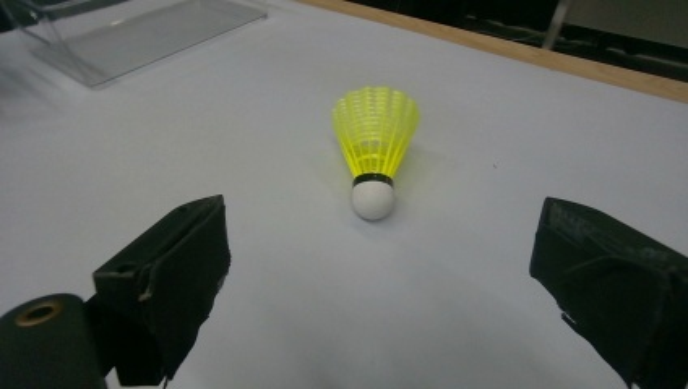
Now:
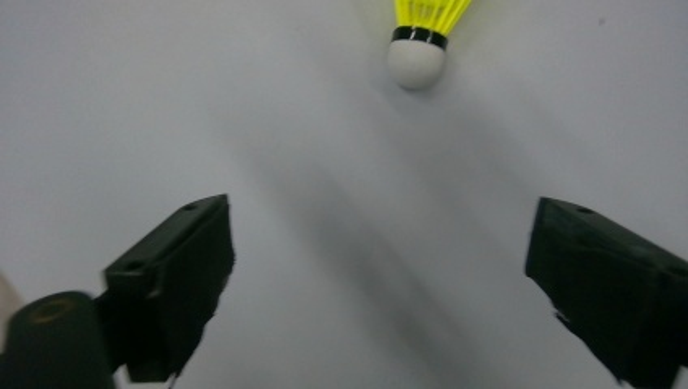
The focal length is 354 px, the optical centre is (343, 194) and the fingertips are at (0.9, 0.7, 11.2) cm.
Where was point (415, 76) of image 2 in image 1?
[374, 206]
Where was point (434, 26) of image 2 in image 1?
[380, 171]
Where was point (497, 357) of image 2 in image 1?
out of view
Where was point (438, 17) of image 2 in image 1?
[382, 165]
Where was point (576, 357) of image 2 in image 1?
out of view
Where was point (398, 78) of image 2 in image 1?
[361, 211]
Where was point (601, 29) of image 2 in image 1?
[497, 172]
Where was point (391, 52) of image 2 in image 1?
[354, 194]
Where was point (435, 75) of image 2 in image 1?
[390, 205]
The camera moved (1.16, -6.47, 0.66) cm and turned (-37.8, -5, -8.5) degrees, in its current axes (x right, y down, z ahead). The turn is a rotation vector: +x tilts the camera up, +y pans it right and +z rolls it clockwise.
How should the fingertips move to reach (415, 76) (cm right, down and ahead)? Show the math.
Same point in image 1: (374, 206)
Lens distortion: small
Corrected for the turn = (374, 206) rotated by (37.8, 5, 8.5) degrees = (436, -53)
Disparity in y = -53 - 76 = -129 px
Pixels from centre = -53 - 194 = -247 px
Depth = (focal length * move down - pixels from centre * move ahead) / disparity = (354 * (-6.47) - (-247) * 0.66) / (-129) = (-2290.38 - (-163.02)) / (-129) = -2127.36 / (-129) = 16.5 cm
Right of the camera = (x - centre x) * depth / focal length = (415 - 343) * 16.5 / 354 = 3.4 cm
Down from the camera = (y - centre y) * depth / focal length = (76 - 194) * 16.5 / 354 = -5.5 cm
Offset = (right, down, depth) - fingertips = (3.4, -5.5, 16.5) - (0.9, 0.7, 11.2) = (2.5, -6.2, 5.3) cm
Between the fingers? no
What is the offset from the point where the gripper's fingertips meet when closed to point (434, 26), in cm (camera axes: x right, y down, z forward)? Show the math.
Same point in image 1: (380, 171)
Lens distortion: small
Corrected for the turn = (380, 171) rotated by (37.8, 5, 8.5) degrees = (456, -109)
Disparity in y = -109 - 26 = -135 px
Pixels from centre = -109 - 194 = -303 px
Depth = (focal length * move down - pixels from centre * move ahead) / disparity = (354 * (-6.47) - (-303) * 0.66) / (-135) = (-2290.38 - (-199.98)) / (-135) = -2090.4 / (-135) = 15.5 cm
Right of the camera = (x - centre x) * depth / focal length = (434 - 343) * 15.5 / 354 = 4.0 cm
Down from the camera = (y - centre y) * depth / focal length = (26 - 194) * 15.5 / 354 = -7.4 cm
Offset = (right, down, depth) - fingertips = (4.0, -7.4, 15.5) - (0.9, 0.7, 11.2) = (3.1, -8.1, 4.3) cm
Between the fingers? no
